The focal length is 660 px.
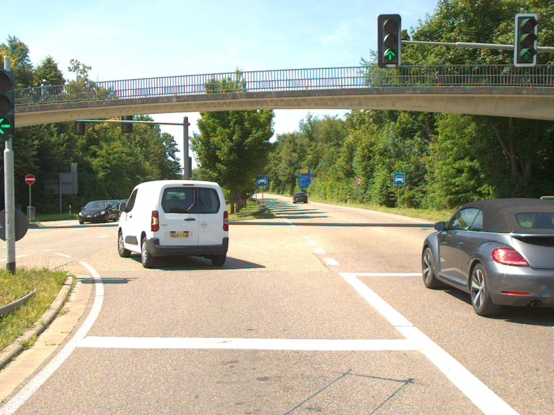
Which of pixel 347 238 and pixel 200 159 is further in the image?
pixel 200 159

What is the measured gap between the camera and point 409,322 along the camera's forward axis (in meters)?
8.09

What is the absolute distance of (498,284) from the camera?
8244mm

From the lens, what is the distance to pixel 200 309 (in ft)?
29.3

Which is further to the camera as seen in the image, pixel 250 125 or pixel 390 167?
pixel 390 167

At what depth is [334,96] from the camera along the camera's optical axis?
32160 mm

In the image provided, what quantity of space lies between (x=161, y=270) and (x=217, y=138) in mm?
29133

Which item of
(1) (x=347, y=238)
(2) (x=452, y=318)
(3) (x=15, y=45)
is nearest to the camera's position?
(2) (x=452, y=318)

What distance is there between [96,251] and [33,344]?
12.1 meters

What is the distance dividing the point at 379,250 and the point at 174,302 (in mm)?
10399

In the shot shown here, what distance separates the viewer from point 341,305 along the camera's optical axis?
9.38 metres

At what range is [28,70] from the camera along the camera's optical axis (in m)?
69.9

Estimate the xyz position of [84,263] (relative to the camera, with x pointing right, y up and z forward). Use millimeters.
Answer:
(-4386, -1211, 15140)

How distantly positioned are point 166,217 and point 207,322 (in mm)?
5676

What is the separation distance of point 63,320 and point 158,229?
519 cm

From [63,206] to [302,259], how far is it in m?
58.3

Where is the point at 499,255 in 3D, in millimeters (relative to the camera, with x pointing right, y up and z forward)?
(2766, -568, 8280)

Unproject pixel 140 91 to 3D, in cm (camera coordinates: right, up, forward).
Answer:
(-772, 628, 3736)

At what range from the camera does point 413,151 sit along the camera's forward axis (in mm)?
52586

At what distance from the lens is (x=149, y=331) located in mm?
7364

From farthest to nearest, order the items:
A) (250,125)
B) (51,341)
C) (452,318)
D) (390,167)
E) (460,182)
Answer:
(390,167) → (250,125) → (460,182) → (452,318) → (51,341)

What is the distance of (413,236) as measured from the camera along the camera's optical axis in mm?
24825

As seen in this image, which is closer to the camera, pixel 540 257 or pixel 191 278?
pixel 540 257
